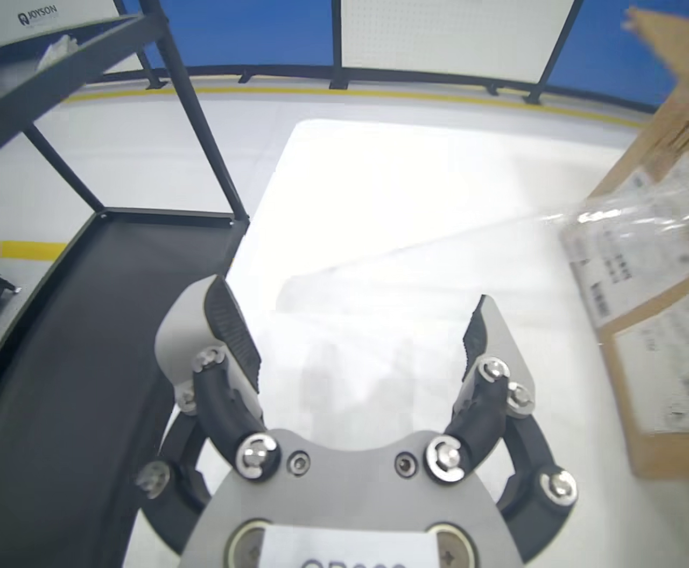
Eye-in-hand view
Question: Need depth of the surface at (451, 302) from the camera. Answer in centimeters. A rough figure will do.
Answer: I'd say 23 centimeters.

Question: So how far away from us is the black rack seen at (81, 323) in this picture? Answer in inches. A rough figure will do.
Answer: Estimated at 16 inches.

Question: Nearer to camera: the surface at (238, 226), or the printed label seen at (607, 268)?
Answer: The printed label seen at (607, 268), I think.

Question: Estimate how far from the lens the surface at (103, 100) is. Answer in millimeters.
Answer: The depth is 1739 millimeters.

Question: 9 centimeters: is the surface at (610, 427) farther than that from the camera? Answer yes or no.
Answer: Yes

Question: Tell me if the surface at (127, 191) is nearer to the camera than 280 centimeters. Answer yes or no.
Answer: Yes

